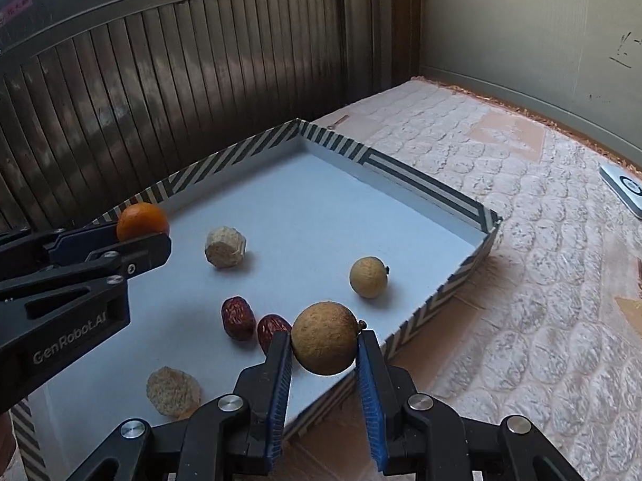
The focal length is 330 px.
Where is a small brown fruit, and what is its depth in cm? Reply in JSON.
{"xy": [237, 316], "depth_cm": 17.9}
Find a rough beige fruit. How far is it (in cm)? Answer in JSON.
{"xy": [325, 330], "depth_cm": 11.2}
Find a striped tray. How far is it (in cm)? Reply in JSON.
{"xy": [427, 192], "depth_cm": 23.6}
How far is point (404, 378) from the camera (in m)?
0.091
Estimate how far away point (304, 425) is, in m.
0.133
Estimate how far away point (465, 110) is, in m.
0.417
